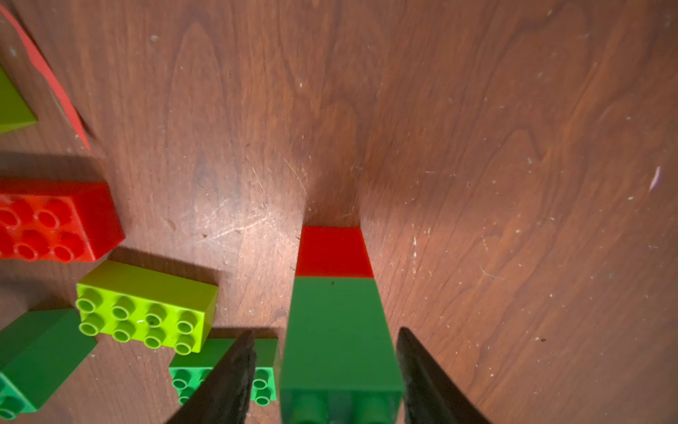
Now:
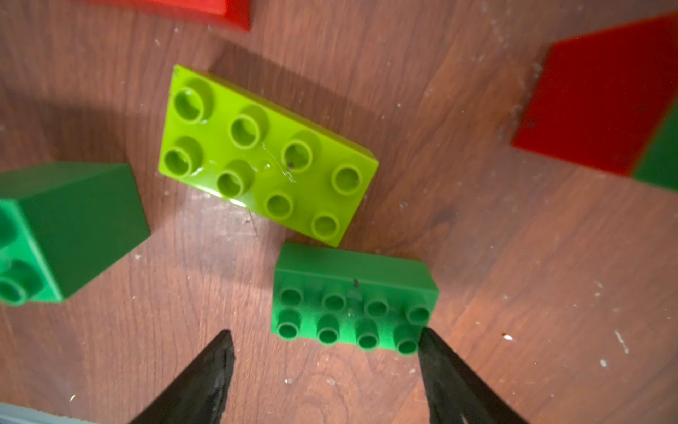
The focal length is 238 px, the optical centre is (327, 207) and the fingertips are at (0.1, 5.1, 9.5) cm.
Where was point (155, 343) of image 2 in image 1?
[119, 404]
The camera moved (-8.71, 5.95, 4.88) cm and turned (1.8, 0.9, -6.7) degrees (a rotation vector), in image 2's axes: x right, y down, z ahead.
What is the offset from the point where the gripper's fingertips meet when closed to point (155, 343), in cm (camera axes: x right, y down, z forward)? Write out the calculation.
Same point in image 1: (119, 404)
Lens distortion: small
Corrected for the turn = (119, 404) rotated by (-1.8, -0.9, 6.7) degrees = (84, 393)
Disparity in x = 84 - 155 = -71 px
Pixels from centre = 84 - 327 = -243 px
Depth = (focal length * move right - pixels from centre * move ahead) / disparity = (238 * (-8.71) - (-243) * 4.88) / (-71) = (-2072.98 - (-1185.84)) / (-71) = -887.14 / (-71) = 12.5 cm
Right of the camera ~ -9.1 cm
Down from the camera ~ 6.7 cm
From the fingertips = (right, down, depth) - fingertips = (-9.1, 6.7, 12.5) - (0.1, 5.1, 9.5) = (-9.2, 1.6, 3.0) cm
Between the fingers? no
